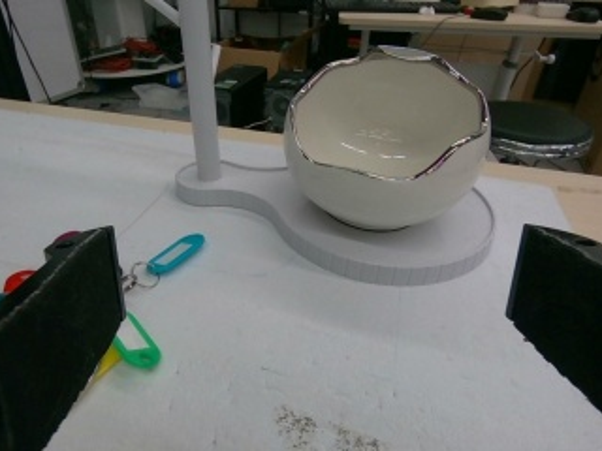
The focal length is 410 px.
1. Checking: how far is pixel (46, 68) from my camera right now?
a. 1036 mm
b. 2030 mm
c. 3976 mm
b
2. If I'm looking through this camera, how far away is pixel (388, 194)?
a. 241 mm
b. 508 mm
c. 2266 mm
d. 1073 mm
a
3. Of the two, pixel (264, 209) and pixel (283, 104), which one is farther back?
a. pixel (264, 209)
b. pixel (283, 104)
b
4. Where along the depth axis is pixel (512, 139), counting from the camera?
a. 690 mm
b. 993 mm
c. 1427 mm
b
